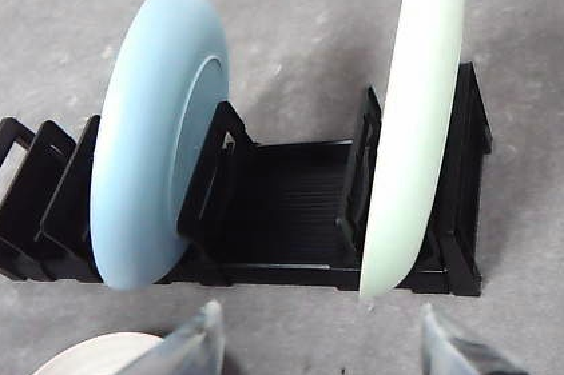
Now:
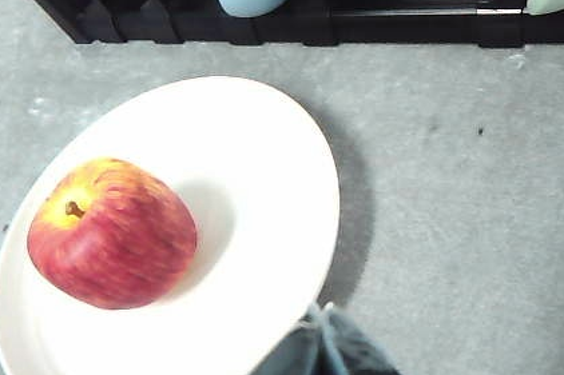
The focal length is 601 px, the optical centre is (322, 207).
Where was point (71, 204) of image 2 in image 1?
out of view
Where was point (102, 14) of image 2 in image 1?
[31, 262]
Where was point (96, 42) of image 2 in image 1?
[30, 280]
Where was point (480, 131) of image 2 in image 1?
[342, 371]
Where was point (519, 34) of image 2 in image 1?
hidden
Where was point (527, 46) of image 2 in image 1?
hidden
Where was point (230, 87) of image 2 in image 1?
[138, 342]
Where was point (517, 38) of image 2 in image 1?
hidden
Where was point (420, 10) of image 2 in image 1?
[288, 263]
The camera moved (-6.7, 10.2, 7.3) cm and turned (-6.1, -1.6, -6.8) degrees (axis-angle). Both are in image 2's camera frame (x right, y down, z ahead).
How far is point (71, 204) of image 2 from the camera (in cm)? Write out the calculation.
In image 1: out of view, so can't triangulate
Depth ≈ 28.0 cm
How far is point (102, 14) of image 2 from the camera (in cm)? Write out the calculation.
In image 1: (31, 262)
Lens distortion: small
Corrected for the turn = (31, 262) rotated by (6.1, 1.6, 6.8) degrees = (51, 164)
Parallax in y = 164 - 14 = 150 px
Pixels from centre = 164 - 207 = -43 px
Depth = (focal length · move down - pixels from centre · move ahead) / parallax = (601 · 10.2 - (-43) · 7.3) / 150 = (6130.2 - (-313.9)) / 150 = 6444.1 / 150 = 43.0 cm
